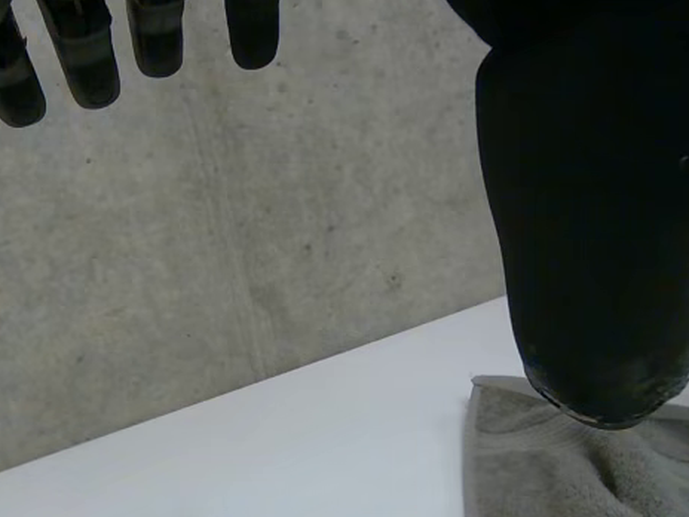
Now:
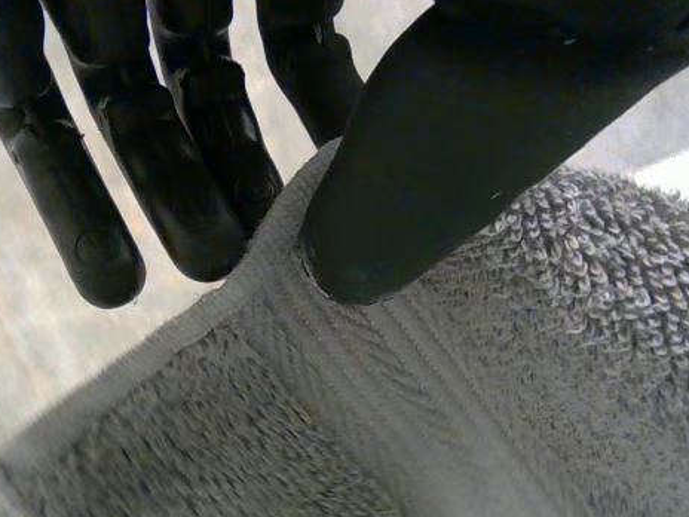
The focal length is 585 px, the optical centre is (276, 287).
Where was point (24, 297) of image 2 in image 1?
out of view
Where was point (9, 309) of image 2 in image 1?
out of view
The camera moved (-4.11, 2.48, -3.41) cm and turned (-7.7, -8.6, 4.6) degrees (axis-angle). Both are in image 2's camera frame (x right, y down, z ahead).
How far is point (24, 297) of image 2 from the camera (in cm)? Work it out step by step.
In image 1: out of view, so can't triangulate
Depth: about 71.2 cm
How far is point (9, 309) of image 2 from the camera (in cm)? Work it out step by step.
In image 1: out of view, so can't triangulate
Depth: about 71.2 cm
